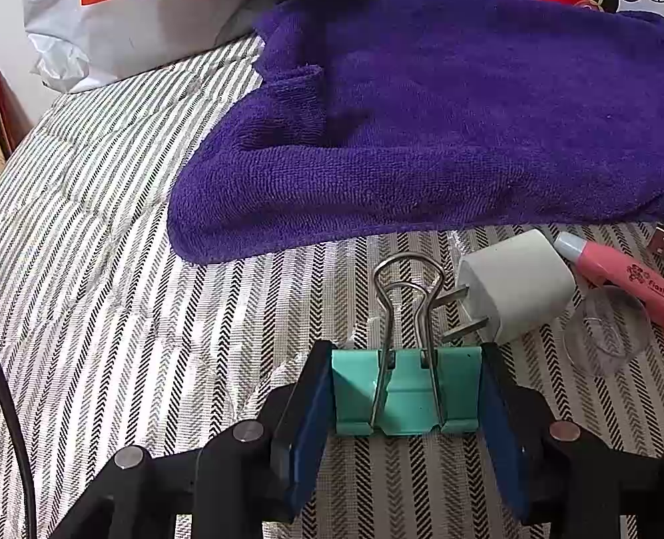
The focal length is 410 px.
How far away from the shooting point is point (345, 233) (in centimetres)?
15.4

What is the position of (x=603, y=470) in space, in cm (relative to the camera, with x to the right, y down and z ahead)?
(4.8, 3.9, 5.6)

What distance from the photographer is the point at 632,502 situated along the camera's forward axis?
0.177 ft

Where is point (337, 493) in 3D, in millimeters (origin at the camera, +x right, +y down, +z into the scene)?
(-1, 64, 104)

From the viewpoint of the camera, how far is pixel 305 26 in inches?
8.97

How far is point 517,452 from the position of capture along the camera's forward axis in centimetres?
6.8

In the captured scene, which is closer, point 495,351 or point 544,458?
point 544,458

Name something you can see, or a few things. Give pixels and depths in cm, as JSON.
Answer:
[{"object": "green binder clip", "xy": [405, 390], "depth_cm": 10.8}, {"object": "striped bed", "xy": [112, 254], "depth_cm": 17.2}]

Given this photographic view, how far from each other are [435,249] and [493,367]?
62mm

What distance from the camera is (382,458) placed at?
0.109m

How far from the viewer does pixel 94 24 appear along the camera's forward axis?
23.2 centimetres

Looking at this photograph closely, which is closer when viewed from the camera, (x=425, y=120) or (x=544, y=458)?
(x=544, y=458)

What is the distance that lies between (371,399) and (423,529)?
0.134ft

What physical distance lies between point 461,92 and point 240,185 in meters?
0.144

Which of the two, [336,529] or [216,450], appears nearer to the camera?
[216,450]

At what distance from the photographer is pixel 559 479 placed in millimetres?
62

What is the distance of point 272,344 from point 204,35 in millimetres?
269

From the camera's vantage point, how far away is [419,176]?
130 mm
